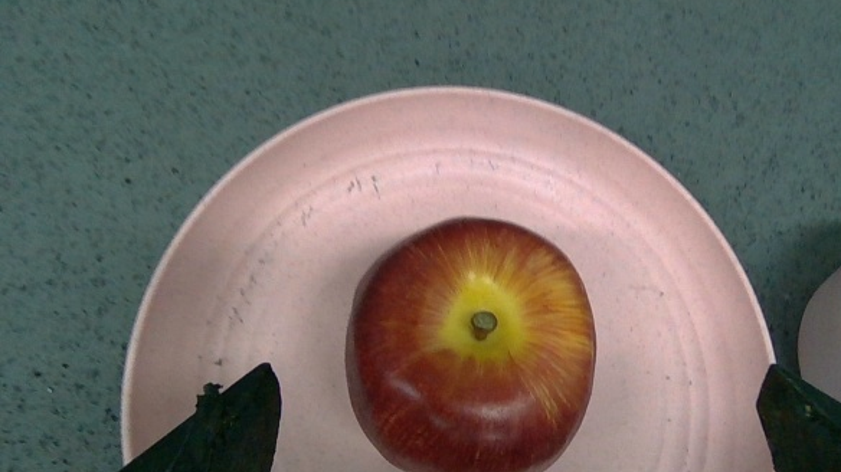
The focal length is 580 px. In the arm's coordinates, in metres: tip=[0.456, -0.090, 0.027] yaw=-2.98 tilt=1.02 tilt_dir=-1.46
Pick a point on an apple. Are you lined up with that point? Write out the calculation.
Apple: at (471, 337)
Spot straight below the gripper: (478, 446)
Gap right in the picture ≈ -0.003 m
Gap up in the picture ≈ 0.026 m
Picture right, in the arm's axes = (cos(yaw), sin(yaw)) = (cos(-2.98), sin(-2.98)) = (-0.987, -0.161)
Picture up, in the arm's axes = (-sin(yaw), cos(yaw)) = (0.161, -0.987)
Move = gap right · picture right + gap up · picture up = -0.003 · (-0.987, -0.161) + 0.026 · (0.161, -0.987) = (0.007, -0.025) m
Target = tip + move = (0.456, -0.090) + (0.007, -0.025) = (0.463, -0.115) m
Distance to move = √(0.007² + (-0.025)²) = 0.026 m
Lined up (within 0.02 m)? 0.026 ≥ 0.02, so no
